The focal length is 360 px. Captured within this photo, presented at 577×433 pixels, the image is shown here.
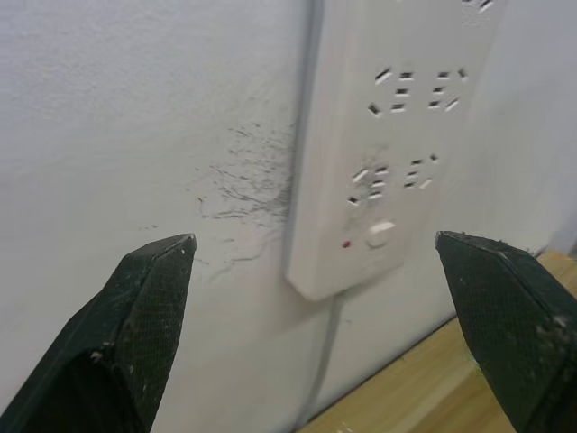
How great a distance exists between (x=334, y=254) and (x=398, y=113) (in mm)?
72

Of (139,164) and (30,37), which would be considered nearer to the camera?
(30,37)

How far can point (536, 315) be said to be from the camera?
6.3cm

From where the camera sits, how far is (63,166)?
11.5 centimetres

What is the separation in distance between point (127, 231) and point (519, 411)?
5.13 inches

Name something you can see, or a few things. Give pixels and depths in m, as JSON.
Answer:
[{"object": "strip", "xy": [397, 135], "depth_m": 0.160}]

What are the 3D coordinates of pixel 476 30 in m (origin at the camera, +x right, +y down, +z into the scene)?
(0.086, -0.081, 0.155)

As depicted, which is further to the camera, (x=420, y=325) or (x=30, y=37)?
(x=420, y=325)

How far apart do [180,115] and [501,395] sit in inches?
4.87

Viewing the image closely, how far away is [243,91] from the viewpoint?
0.14 meters

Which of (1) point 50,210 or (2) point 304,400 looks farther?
(2) point 304,400

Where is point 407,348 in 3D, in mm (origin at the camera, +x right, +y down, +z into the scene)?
(138, 152, 394)

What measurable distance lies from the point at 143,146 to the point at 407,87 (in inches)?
4.26

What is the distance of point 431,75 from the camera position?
0.503 ft

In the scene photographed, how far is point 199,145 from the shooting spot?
0.14 metres

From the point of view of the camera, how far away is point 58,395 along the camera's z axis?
0.173 ft

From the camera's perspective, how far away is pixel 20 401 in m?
0.05

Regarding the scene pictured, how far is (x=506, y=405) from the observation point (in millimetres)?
71
